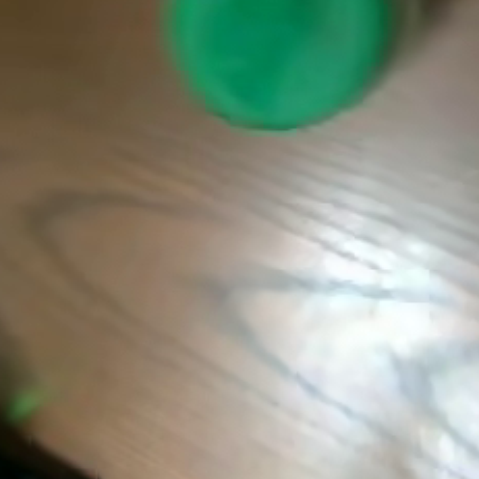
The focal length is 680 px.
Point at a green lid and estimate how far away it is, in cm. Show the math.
Pixel: (278, 13)
Edge pixels: (171, 5), (395, 21)
Span in the image = sqrt((395 - 171)^2 + (21 - 5)^2) = 225 px
Physical span: about 6.3 cm
Distance = focal length * physical span / span in the image = 680 * 6.3 / 225 = 19.0 cm
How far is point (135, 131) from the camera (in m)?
0.317
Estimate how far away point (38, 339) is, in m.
0.384
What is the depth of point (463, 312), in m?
0.268
